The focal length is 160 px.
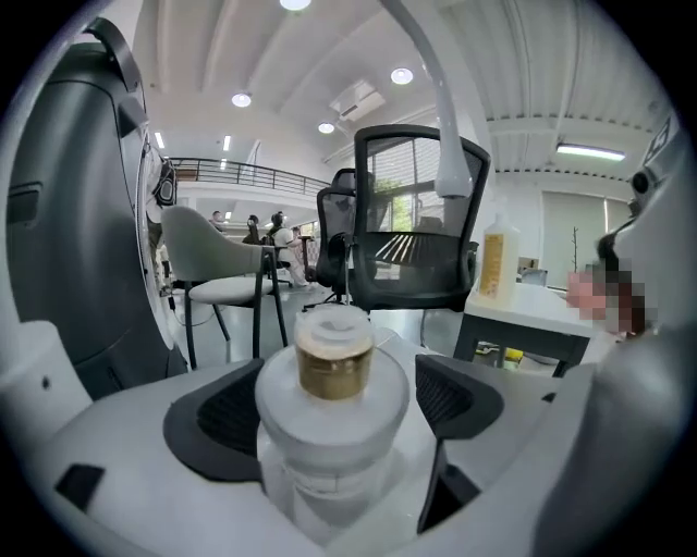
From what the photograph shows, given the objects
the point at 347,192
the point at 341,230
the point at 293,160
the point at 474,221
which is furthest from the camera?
the point at 293,160

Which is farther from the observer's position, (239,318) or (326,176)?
(326,176)

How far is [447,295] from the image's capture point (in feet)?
1.791

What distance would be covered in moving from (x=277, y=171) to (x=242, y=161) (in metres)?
1.339

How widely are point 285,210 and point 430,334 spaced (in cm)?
638.7

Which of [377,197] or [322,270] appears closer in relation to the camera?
[377,197]

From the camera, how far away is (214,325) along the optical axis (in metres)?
1.156

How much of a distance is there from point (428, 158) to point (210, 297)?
92.7 centimetres

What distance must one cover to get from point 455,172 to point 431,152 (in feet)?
1.500

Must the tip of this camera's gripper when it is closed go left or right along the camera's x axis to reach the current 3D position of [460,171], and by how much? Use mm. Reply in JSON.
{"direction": "right", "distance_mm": 73}

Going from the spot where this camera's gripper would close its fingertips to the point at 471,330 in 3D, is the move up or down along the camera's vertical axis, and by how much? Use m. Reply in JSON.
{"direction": "down", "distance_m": 0.103}

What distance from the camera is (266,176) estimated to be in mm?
4830

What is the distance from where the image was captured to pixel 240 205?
464.8 centimetres

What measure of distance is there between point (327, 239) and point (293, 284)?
190.8cm

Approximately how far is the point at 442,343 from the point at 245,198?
5931 millimetres

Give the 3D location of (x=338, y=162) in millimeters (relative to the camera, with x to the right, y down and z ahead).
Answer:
(-391, -4886, 6080)

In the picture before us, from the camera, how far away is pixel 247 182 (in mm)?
4443

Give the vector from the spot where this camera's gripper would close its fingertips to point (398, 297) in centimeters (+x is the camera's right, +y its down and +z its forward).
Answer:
(16.2, 1.1, 42.7)

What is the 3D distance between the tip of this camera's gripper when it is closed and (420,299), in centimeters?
50.0

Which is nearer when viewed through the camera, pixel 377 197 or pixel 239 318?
pixel 377 197

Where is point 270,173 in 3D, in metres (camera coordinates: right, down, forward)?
(-2.671, -3.664, 4.856)

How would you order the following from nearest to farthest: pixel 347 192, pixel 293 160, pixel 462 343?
pixel 462 343
pixel 347 192
pixel 293 160

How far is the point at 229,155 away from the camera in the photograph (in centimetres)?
412.4

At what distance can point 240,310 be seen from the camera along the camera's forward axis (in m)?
1.563

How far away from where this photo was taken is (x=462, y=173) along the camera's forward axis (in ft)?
0.303

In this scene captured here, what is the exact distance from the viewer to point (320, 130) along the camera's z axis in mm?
4272

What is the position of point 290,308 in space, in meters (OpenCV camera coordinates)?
(-0.615, 0.323, 1.702)
